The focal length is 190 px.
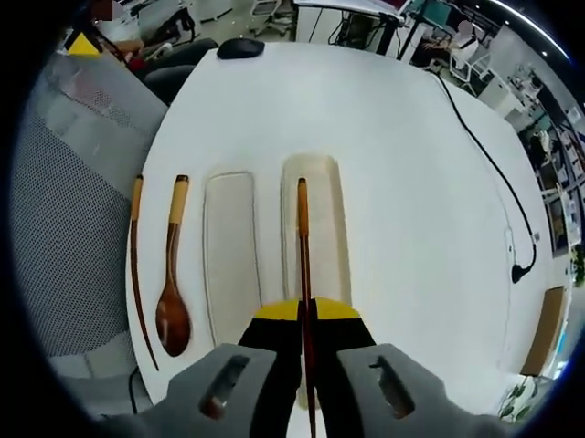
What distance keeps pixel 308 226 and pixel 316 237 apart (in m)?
0.012

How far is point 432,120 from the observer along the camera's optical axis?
10.17 inches

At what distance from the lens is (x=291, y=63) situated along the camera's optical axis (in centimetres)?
26.9

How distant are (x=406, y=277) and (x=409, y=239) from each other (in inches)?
1.62

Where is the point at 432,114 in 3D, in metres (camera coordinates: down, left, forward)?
(-0.187, -0.246, 0.266)

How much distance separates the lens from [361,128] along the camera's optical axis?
8.89 inches

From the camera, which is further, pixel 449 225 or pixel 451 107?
pixel 451 107

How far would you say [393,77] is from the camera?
29.2cm

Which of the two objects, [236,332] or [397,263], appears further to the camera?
[397,263]

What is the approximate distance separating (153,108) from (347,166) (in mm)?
298

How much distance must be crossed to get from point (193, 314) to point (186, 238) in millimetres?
74

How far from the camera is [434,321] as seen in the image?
156 mm

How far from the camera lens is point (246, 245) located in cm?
16.7

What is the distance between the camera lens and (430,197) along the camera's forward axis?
20.4 cm

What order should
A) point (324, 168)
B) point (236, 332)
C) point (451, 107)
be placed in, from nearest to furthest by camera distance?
point (236, 332) → point (324, 168) → point (451, 107)

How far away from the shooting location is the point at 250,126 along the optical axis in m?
0.211

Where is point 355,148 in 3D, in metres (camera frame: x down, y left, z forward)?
(-0.078, -0.063, 0.213)
